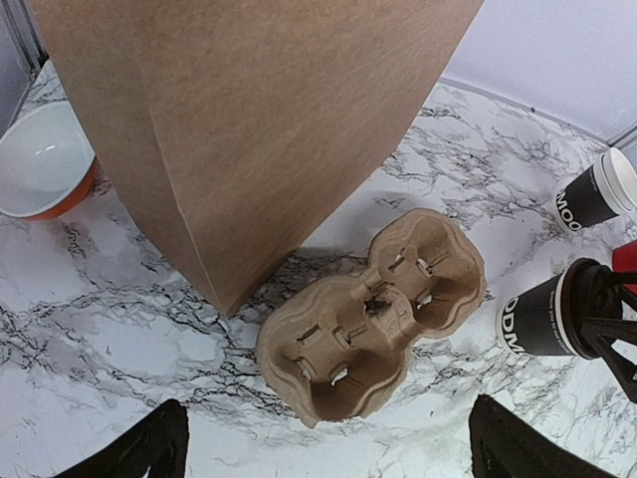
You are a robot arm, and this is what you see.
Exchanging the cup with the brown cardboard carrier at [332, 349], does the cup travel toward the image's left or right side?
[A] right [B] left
B

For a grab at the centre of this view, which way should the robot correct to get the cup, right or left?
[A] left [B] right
B

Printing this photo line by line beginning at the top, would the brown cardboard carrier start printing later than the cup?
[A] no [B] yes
B

